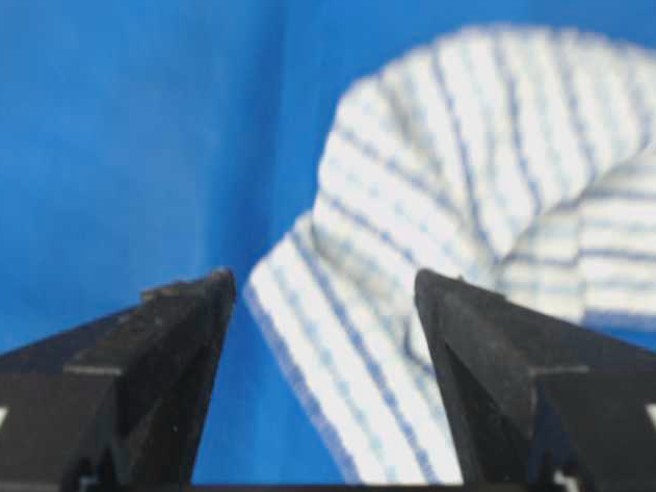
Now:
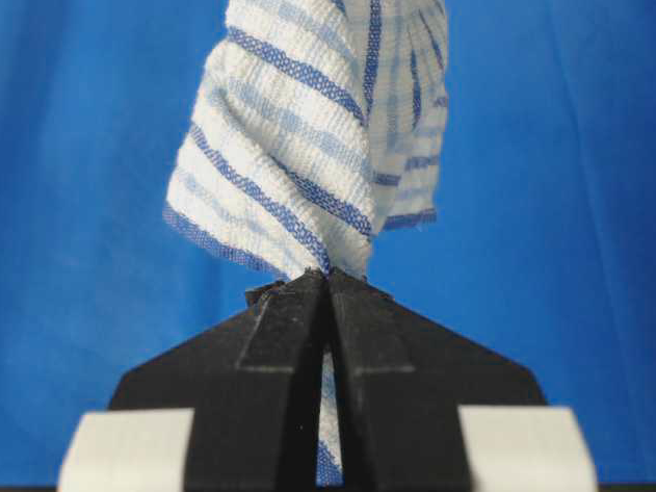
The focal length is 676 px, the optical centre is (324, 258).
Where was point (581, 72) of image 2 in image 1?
out of view
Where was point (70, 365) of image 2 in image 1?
[61, 172]
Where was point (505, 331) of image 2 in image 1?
out of view
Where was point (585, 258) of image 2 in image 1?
out of view
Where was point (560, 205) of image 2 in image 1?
out of view
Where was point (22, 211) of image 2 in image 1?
out of view
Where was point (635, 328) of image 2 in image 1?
out of view
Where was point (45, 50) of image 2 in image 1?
out of view
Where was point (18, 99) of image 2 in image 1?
out of view
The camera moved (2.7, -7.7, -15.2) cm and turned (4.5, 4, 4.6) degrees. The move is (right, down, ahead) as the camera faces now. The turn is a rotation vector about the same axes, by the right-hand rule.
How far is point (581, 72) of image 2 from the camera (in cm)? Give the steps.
Same point in image 1: out of view, so can't triangulate
Estimated depth ≈ 55.8 cm
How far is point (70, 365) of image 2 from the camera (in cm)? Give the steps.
Same point in image 1: (61, 172)
Lens distortion: small
Corrected for the turn = (61, 172) rotated by (-4.5, -4, -4.6) degrees = (3, 247)
Disparity in y = 247 - 365 = -118 px
Pixels from centre = 247 - 258 = -11 px
Depth = (focal length · move down - pixels from centre · move ahead) / disparity = (676 · (-7.7) - (-11) · (-15.2)) / (-118) = (-5205.2 - 167.2) / (-118) = -5372.4 / (-118) = 45.5 cm
